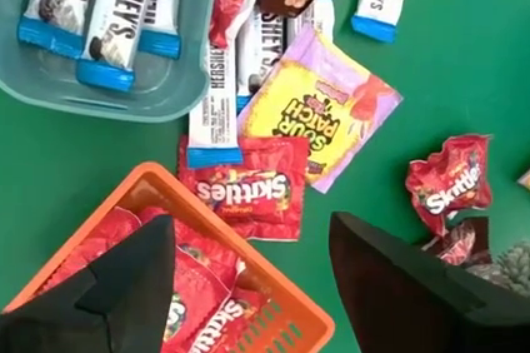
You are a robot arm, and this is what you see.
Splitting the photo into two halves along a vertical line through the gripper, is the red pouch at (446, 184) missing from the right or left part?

left

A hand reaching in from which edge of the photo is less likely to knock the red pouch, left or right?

left

